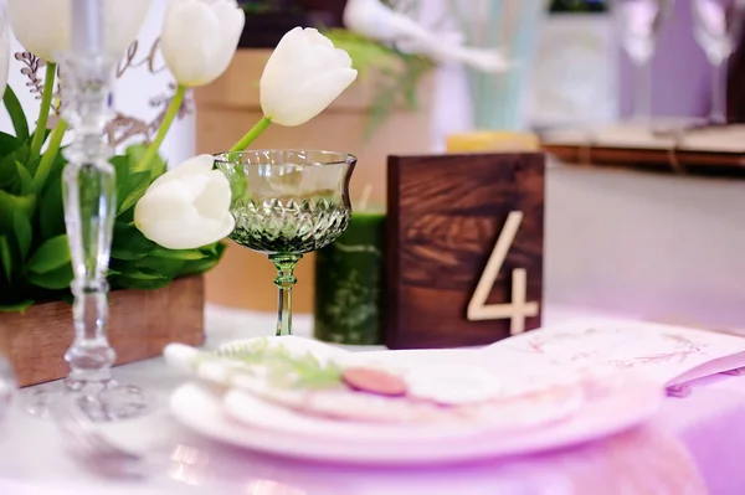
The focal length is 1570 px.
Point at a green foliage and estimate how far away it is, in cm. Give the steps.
Pixel: (284, 365)
Edge pixels: (216, 351), (340, 380)
Apparent size = √((340 - 216)² + (380 - 351)²) = 127 px
Physical size ≈ 7.4 cm
Distance from the camera = focal length · physical size / apparent size = 1570 · 7.4 / 127 = 91.5 cm
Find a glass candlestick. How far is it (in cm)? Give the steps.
Pixel: (90, 241)
Edge pixels: (85, 55), (97, 419)
Apparent size = √((97 - 85)² + (419 - 55)²) = 364 px
Physical size ≈ 20.7 cm
Distance from the camera = focal length · physical size / apparent size = 1570 · 20.7 / 364 = 89.3 cm
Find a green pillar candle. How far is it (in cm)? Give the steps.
Pixel: (352, 283)
Edge pixels: (342, 343), (363, 211)
Apparent size = √((363 - 342)² + (343 - 211)²) = 134 px
Physical size ≈ 10.1 cm
Distance from the camera = focal length · physical size / apparent size = 1570 · 10.1 / 134 = 118.3 cm
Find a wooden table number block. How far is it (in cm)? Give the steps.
Pixel: (462, 249)
Edge pixels: (442, 346), (484, 155)
Apparent size = √((484 - 442)² + (346 - 155)²) = 196 px
Physical size ≈ 15.0 cm
Distance from the camera = focal length · physical size / apparent size = 1570 · 15.0 / 196 = 120.2 cm
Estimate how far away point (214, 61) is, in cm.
101.3
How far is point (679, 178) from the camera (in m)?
1.604
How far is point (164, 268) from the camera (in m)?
1.081
